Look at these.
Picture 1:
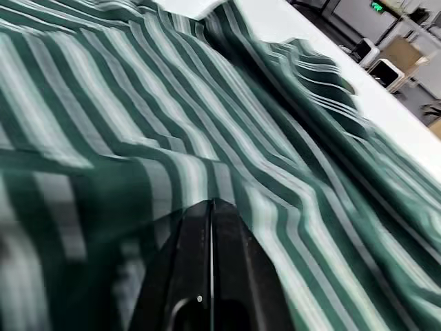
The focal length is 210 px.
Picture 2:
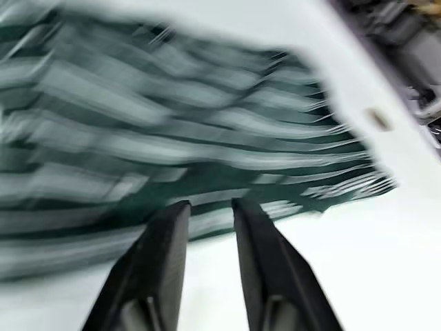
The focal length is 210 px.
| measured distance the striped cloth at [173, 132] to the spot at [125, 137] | 3.7 cm |
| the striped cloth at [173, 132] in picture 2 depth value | 17.2 cm |
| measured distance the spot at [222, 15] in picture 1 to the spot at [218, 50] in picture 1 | 4.8 cm |
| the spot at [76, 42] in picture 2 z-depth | 16.6 cm |
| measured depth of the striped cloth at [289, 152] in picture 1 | 18.9 cm |
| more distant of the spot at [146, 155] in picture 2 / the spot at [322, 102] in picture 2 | The spot at [322, 102] in picture 2 |
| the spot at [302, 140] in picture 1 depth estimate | 20.0 cm |
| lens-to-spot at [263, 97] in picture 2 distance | 25.2 cm |
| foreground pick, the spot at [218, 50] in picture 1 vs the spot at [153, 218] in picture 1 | The spot at [153, 218] in picture 1 |
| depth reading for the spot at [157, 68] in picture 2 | 20.0 cm |
